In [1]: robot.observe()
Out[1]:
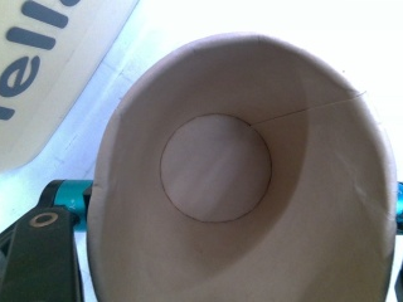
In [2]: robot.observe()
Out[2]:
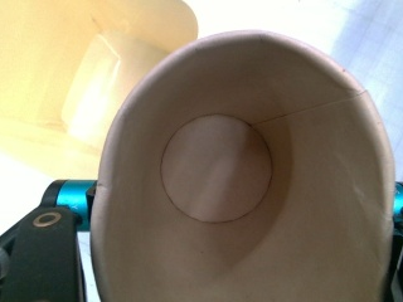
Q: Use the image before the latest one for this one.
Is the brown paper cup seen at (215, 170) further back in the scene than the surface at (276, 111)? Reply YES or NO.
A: YES
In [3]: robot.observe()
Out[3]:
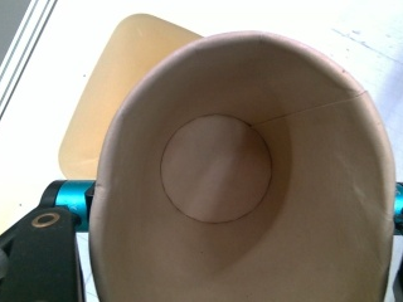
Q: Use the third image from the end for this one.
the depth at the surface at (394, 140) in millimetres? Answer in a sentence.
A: Its depth is about 137 millimetres.
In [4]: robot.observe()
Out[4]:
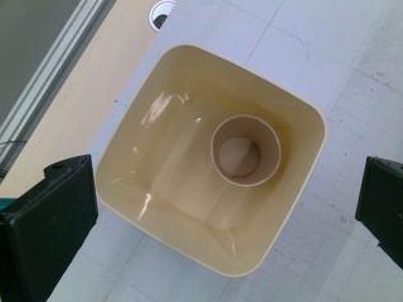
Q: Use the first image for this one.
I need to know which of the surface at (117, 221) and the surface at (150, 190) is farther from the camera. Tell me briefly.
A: Farther: the surface at (150, 190)
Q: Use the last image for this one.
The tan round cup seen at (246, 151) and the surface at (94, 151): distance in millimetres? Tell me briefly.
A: About 206 millimetres, straight-line.
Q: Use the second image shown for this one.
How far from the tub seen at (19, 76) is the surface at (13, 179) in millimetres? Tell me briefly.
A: Straight line: 158 millimetres.
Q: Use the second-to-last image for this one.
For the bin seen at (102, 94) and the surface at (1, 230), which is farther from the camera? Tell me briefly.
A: Looks like the surface at (1, 230).
